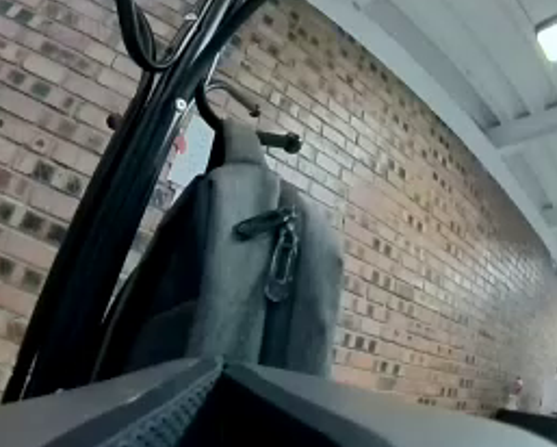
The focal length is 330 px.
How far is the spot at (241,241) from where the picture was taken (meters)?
0.16 m
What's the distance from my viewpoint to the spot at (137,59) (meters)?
0.23 m
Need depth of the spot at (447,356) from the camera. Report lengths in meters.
1.53 m
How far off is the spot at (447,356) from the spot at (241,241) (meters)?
1.74 m
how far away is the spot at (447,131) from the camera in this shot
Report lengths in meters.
1.80 m
